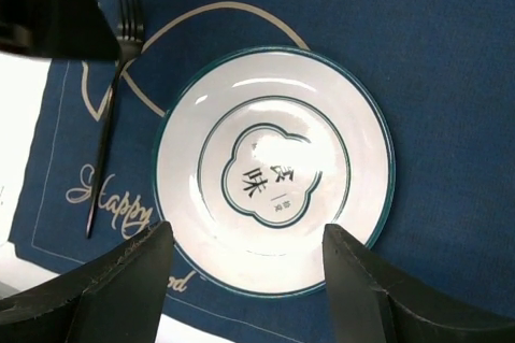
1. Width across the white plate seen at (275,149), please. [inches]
It's about 7.0 in across.
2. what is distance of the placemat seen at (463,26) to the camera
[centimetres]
It's 27.5 cm away.
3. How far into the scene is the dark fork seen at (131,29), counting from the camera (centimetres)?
Roughly 35.3 cm from the viewpoint.
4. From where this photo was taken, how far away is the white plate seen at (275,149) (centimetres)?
31.2 cm, roughly.
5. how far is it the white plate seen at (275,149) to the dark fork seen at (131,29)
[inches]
Approximately 6.4 in.
